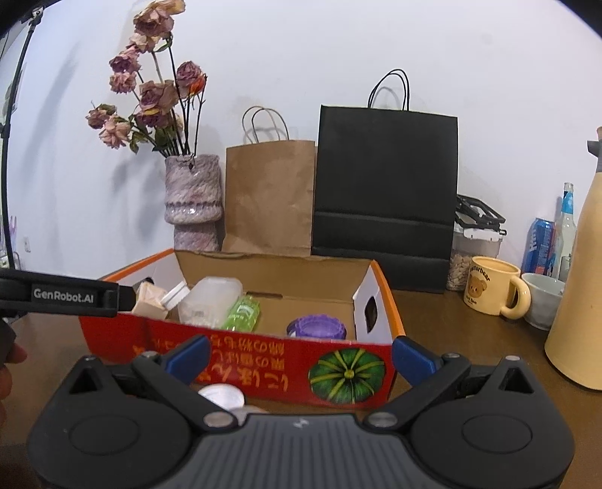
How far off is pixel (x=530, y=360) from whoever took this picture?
257 mm.
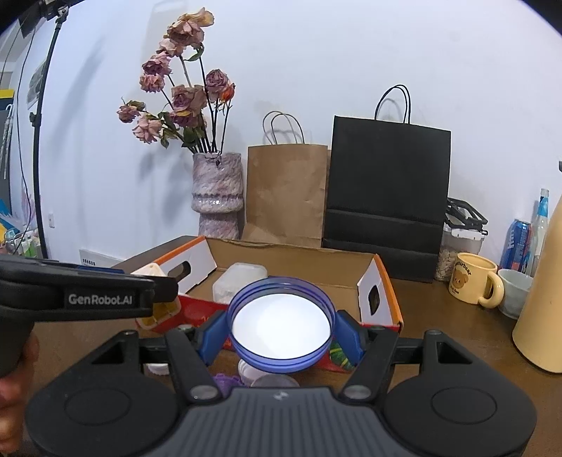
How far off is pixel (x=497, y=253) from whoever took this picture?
535 mm.
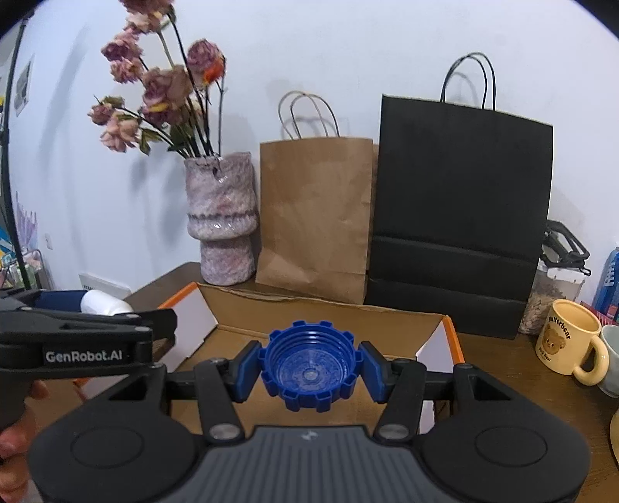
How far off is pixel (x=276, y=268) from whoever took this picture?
525 mm.
